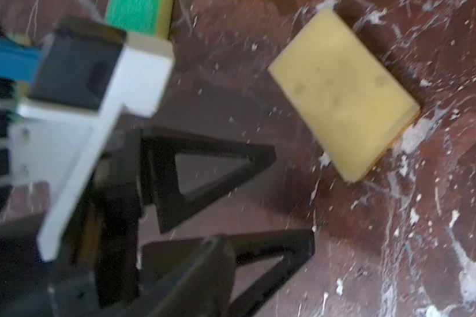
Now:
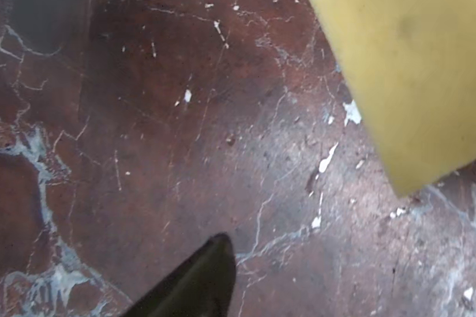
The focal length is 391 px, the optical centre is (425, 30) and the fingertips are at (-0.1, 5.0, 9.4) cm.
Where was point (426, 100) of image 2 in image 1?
[349, 129]
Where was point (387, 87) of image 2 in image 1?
[332, 129]
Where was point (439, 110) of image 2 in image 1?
[357, 132]
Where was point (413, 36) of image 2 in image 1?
[340, 103]
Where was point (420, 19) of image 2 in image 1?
[342, 95]
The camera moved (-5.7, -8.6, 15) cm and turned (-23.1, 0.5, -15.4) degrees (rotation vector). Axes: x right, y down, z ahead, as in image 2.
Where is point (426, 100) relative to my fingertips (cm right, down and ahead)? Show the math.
Same point in image 1: (349, 129)
Lens distortion: small
With the camera's turn undone = (349, 129) rotated by (23.1, -0.5, 15.4) degrees = (344, -53)
Disparity in y = -53 - 100 = -153 px
Pixels from centre = -53 - 30 = -83 px
Depth = (focal length * move down - pixels from centre * move ahead) / disparity = (391 * (-8.6) - (-83) * 15) / (-153) = (-3362.6 - (-1245)) / (-153) = -2117.6 / (-153) = 13.8 cm
Right of the camera = (x - centre x) * depth / focal length = (426 - 425) * 13.8 / 391 = 0.0 cm
Down from the camera = (y - centre y) * depth / focal length = (100 - 30) * 13.8 / 391 = 2.5 cm
From the fingertips = (right, down, depth) - fingertips = (0.0, 2.5, 13.8) - (-0.1, 5.0, 9.4) = (0.1, -2.5, 4.4) cm
Between the fingers? no
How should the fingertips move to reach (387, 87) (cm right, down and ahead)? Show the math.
Same point in image 1: (332, 129)
Lens distortion: small
With the camera's turn undone = (332, 129) rotated by (23.1, -0.5, 15.4) degrees = (327, -58)
Disparity in y = -58 - 87 = -145 px
Pixels from centre = -58 - 30 = -88 px
Depth = (focal length * move down - pixels from centre * move ahead) / disparity = (391 * (-8.6) - (-88) * 15) / (-145) = (-3362.6 - (-1320)) / (-145) = -2042.6 / (-145) = 14.1 cm
Right of the camera ~ -1.4 cm
Down from the camera ~ 1.9 cm
From the fingertips = (right, down, depth) - fingertips = (-1.4, 1.9, 14.1) - (-0.1, 5.0, 9.4) = (-1.3, -3.1, 4.7) cm
Between the fingers? no
